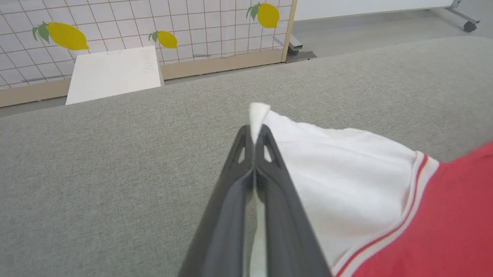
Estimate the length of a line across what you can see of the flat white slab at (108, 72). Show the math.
True size ≈ 22.4 cm
Opposite edges: (71, 80), (158, 63)
Size in pixels = √((158 − 71)² + (80 − 63)²) = 89 px
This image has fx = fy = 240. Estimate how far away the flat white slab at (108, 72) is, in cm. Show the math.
Depth = focal length × true size / size in pixels = 240 × 22.4 / 89 = 60.4 cm
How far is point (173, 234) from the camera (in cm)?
16.6
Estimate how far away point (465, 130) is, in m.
0.25
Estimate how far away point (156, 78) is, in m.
0.61
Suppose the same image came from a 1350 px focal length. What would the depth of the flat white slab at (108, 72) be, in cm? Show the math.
Depth = focal length × true size / size in pixels = 1350 × 22.4 / 89 = 339.8 cm
